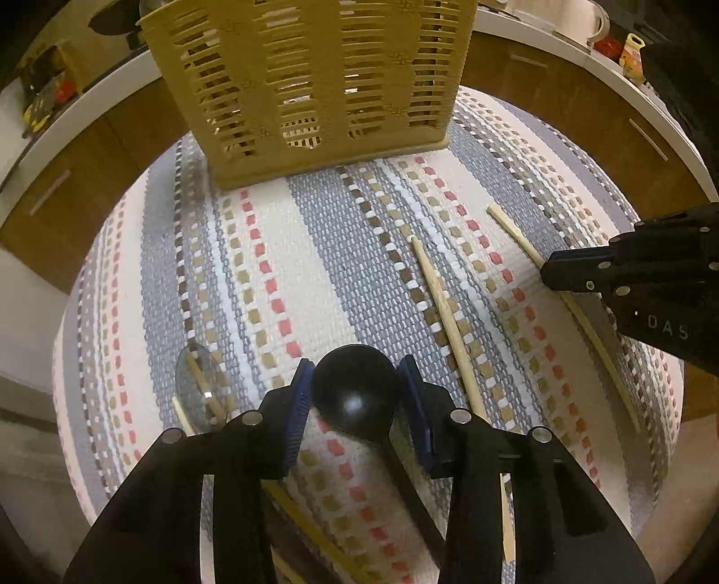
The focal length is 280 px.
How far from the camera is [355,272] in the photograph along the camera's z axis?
0.148 m

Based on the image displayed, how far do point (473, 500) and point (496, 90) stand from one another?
702mm

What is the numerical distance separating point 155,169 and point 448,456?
0.315 metres

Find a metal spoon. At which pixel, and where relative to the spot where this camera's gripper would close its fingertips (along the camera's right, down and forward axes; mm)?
(197, 386), offset (-87, 13, -5)

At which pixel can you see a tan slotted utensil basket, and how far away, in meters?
(310, 85), 0.119 meters

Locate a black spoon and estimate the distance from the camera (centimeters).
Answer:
(355, 395), 10.9 centimeters

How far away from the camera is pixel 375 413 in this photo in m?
0.108

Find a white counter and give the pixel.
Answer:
(561,49)

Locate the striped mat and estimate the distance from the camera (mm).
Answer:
[314, 251], 153 mm

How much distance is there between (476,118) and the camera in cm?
20.7

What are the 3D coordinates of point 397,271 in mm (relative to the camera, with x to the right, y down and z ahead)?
(20, -14, 148)

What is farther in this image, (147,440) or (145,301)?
(145,301)

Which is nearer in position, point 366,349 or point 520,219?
point 366,349

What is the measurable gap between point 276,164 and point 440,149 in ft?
0.404

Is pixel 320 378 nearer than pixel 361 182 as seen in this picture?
Yes

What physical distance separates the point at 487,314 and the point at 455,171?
0.354 feet

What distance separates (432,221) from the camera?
160 mm

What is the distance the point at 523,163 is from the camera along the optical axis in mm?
184

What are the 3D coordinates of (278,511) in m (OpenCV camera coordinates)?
(-0.040, 0.105, 0.101)

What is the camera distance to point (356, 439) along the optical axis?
0.383ft

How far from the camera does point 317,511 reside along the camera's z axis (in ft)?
0.336

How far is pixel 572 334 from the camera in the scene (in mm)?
131
